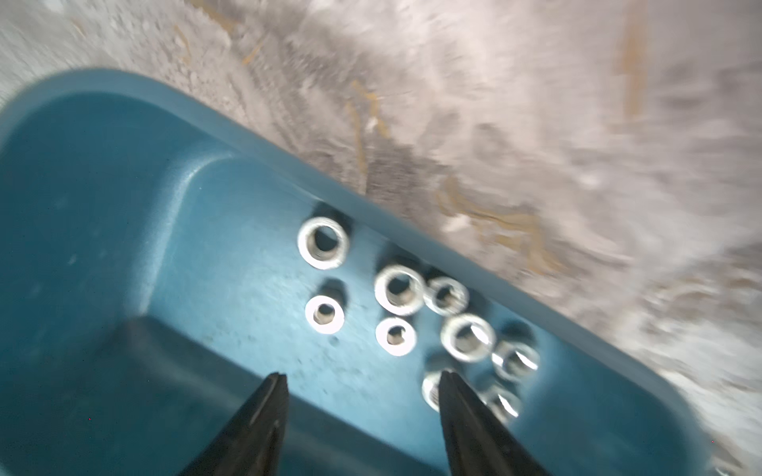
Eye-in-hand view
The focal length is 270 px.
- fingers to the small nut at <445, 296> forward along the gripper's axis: 0.050 metres
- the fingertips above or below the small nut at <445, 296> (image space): below
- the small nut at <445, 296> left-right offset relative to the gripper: right: 0.041 metres
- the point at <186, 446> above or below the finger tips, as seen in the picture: below
